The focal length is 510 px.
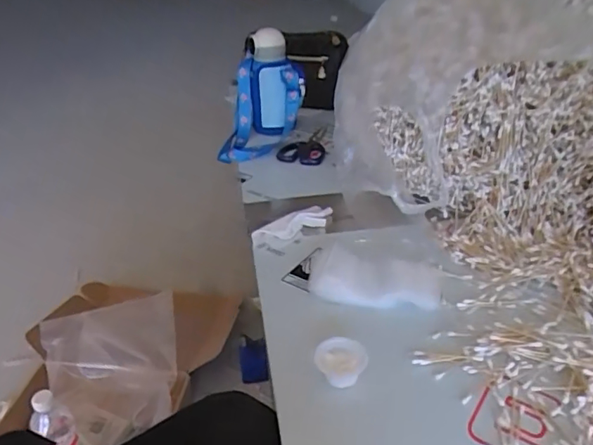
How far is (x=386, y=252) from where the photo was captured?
0.699 meters

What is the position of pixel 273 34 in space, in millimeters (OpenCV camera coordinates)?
(-46, -384, 1036)

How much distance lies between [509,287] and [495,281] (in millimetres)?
18

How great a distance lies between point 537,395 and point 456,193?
328 millimetres

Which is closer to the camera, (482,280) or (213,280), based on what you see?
(482,280)

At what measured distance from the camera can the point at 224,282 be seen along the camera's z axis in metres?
1.345

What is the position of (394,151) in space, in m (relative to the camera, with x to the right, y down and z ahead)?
(0.149, -0.108, 0.773)

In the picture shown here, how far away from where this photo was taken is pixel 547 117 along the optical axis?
711mm

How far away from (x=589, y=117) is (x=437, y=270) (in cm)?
31.2

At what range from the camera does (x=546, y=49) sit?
680mm

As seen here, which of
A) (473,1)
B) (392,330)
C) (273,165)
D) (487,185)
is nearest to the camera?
(392,330)

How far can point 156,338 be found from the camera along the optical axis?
3.483ft

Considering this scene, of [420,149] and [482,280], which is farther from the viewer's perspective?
[420,149]

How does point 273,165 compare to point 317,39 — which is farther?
point 317,39

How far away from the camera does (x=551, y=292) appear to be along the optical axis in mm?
636

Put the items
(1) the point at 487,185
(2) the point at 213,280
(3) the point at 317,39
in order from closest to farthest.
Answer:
(1) the point at 487,185 < (3) the point at 317,39 < (2) the point at 213,280

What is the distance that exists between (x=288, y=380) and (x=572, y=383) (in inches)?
11.26

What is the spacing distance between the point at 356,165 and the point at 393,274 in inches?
7.62

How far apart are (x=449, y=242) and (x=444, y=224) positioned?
0.056 meters

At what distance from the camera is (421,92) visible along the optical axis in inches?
29.78

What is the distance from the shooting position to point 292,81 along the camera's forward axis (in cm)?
102.8

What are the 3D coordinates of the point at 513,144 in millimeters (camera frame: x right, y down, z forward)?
(307, -111, 723)

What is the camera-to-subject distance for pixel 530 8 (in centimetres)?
69.0
